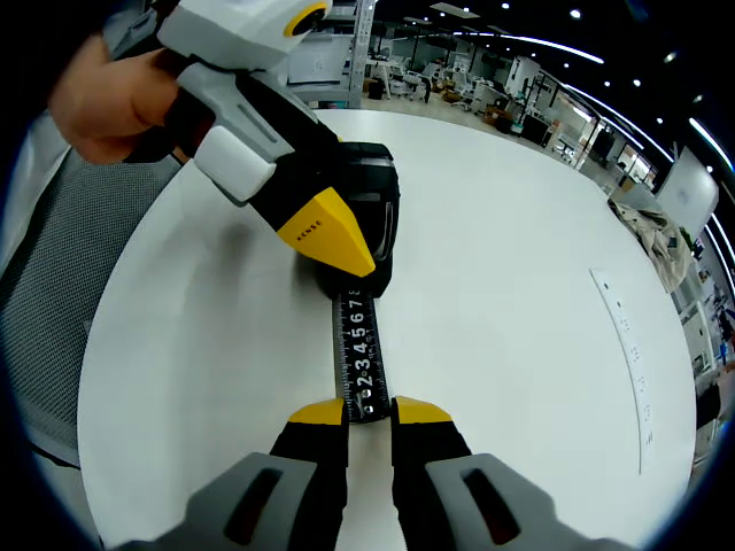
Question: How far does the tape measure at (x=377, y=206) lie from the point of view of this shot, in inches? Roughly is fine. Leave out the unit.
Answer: 5

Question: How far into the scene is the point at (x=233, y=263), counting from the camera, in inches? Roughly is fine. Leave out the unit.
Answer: 7

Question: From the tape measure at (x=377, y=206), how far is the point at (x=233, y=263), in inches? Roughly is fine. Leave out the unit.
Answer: 5

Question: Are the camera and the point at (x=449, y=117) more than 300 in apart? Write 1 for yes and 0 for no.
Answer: 0

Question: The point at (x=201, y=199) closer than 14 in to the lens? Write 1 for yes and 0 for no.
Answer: 1

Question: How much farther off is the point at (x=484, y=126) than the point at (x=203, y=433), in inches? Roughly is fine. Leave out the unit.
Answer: 115

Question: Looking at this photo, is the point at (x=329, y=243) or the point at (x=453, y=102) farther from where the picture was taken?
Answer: point at (x=453, y=102)

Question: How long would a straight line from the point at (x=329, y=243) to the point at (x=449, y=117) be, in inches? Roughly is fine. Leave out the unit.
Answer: 154

